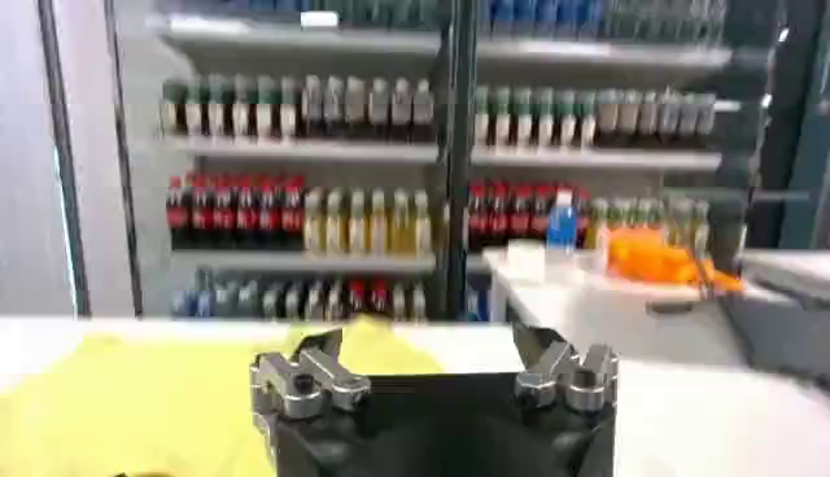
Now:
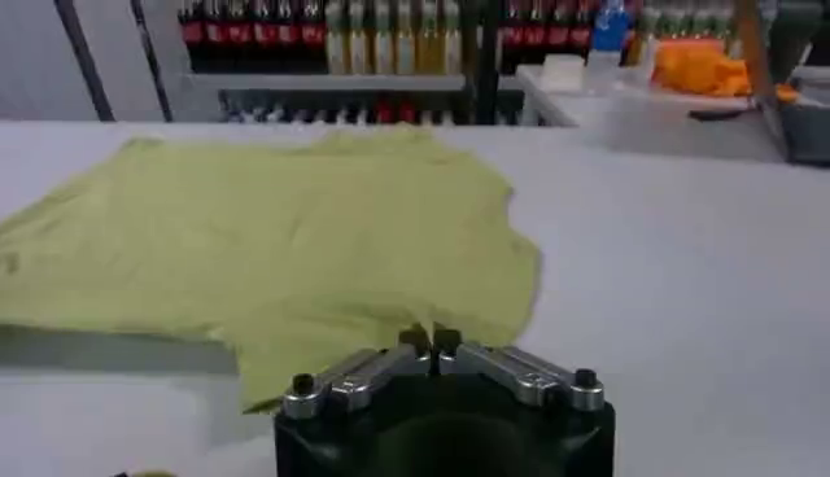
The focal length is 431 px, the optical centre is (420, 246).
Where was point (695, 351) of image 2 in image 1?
out of view
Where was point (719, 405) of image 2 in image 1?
out of view
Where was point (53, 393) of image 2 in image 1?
out of view
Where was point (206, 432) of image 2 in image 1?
out of view
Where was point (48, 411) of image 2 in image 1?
out of view
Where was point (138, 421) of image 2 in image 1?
out of view
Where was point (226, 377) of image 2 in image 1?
out of view
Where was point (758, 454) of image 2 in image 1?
out of view
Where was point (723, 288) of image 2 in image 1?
out of view
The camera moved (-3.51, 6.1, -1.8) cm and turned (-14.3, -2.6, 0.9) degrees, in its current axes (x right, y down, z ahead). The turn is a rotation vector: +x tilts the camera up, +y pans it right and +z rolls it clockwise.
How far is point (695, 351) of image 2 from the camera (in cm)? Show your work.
Same point in image 1: out of view, so can't triangulate
Depth ~ 29.5 cm
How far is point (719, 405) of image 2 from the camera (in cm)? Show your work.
Same point in image 1: out of view, so can't triangulate
Depth ~ 25.9 cm
